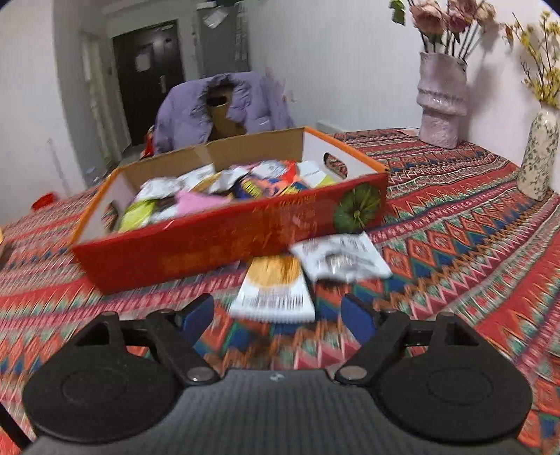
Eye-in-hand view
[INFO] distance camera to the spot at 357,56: 35.6 inches
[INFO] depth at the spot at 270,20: 62.7 inches
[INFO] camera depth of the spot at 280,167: 13.0 inches
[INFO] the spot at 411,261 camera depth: 9.4 inches
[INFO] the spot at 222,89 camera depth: 40.0 inches
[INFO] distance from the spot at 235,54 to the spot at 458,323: 121.1 inches
